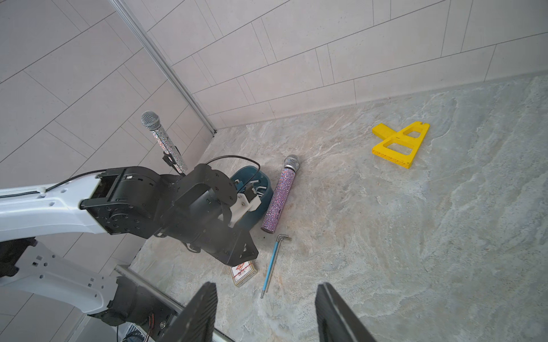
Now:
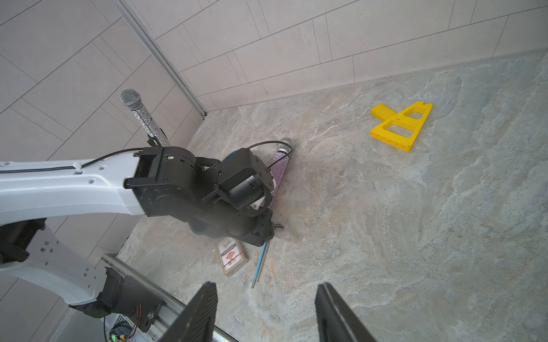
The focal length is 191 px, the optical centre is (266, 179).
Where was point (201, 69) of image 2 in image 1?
[212, 91]
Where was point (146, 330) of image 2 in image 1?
[158, 339]
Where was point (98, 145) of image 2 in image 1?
[117, 161]
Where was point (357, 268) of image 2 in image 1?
[362, 279]
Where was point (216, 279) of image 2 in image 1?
[226, 290]
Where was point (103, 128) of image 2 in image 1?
[122, 145]
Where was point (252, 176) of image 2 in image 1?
moved
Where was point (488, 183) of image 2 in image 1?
[484, 198]
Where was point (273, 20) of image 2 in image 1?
[280, 49]
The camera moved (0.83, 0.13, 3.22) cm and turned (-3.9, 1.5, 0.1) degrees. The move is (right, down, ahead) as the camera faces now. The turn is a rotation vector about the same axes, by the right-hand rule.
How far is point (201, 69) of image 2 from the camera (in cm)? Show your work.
In image 1: (212, 91)
Lens distortion: small, but non-square pixels can throw off triangulation
Depth by eye ≈ 84.6 cm
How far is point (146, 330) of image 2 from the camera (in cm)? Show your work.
In image 1: (158, 339)
Lens distortion: small, but non-square pixels can throw off triangulation
Depth by eye ≈ 45.7 cm
